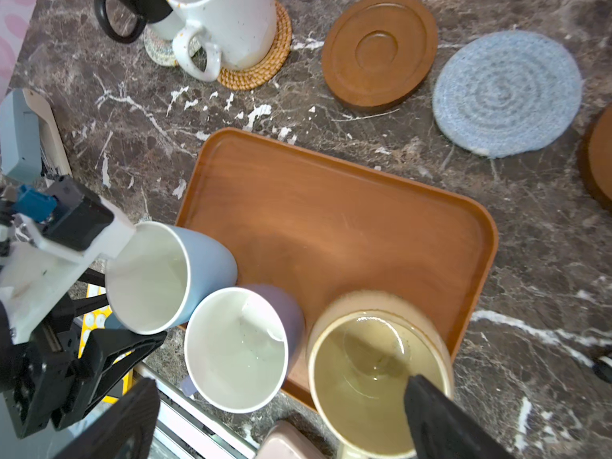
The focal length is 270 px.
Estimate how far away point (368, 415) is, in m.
0.192
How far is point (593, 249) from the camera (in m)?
0.212
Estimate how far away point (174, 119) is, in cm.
34.9
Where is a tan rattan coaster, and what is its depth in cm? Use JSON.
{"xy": [248, 78], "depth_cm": 31.3}
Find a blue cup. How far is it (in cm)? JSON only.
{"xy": [172, 265], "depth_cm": 25.5}
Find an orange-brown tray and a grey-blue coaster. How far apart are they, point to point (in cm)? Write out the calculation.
Orange-brown tray: at (326, 227), depth: about 27.5 cm
Grey-blue coaster: at (509, 85), depth: about 23.3 cm
Offset across the image: about 19.0 cm
Depth offset = 27.5 - 23.3 = 4.2 cm
Total distance = sqrt(offset across the image^2 + depth offset^2) = sqrt(19.0^2 + 4.2^2) = 19.5 cm
